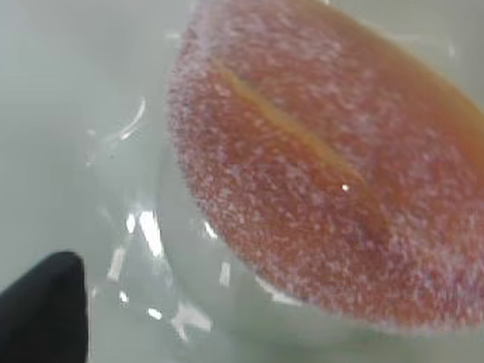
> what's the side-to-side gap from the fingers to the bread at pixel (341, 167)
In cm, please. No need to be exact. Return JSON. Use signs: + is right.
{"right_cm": 1}
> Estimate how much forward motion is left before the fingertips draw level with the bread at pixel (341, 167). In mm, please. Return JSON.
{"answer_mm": 32}
